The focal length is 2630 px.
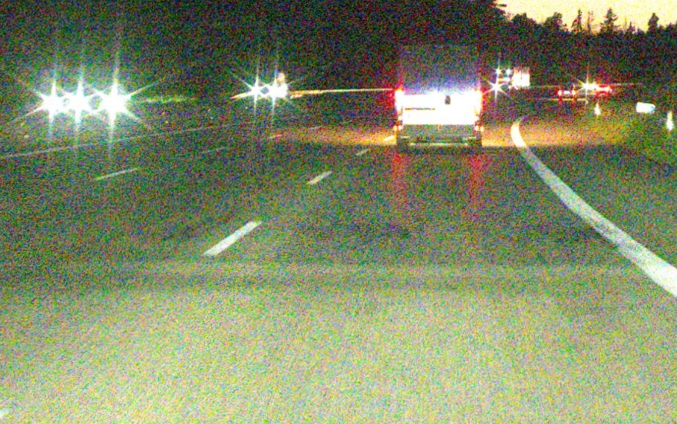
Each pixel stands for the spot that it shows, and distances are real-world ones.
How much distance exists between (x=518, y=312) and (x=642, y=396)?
4.40 meters

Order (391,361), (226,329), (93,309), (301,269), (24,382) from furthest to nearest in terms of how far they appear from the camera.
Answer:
1. (301,269)
2. (93,309)
3. (226,329)
4. (391,361)
5. (24,382)

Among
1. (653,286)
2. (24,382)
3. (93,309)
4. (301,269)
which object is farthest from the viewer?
(301,269)

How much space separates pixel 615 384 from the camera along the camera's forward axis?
1310cm

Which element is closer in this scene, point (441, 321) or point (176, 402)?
point (176, 402)

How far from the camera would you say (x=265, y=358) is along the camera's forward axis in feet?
46.1

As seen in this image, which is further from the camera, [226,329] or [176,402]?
[226,329]

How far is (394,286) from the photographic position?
61.2 ft

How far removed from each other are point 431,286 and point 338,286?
26.3 inches

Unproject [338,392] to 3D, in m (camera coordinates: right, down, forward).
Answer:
(0.00, 0.86, 12.64)

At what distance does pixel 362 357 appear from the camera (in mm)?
14152

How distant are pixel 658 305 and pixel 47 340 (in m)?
4.45

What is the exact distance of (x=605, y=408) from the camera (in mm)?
12053

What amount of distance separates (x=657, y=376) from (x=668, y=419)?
5.47 feet

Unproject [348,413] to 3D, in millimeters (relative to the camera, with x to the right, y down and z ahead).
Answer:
(48, 897, 11859)

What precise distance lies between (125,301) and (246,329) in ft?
6.48

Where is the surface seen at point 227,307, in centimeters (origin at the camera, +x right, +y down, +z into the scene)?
(-71, 61, 1696)

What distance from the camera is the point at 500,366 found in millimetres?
13718

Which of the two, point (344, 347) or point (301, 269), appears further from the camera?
point (301, 269)

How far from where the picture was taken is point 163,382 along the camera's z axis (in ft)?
42.7

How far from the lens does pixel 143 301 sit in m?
17.4

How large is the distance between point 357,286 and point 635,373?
17.7 ft

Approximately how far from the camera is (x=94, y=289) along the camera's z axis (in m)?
18.2
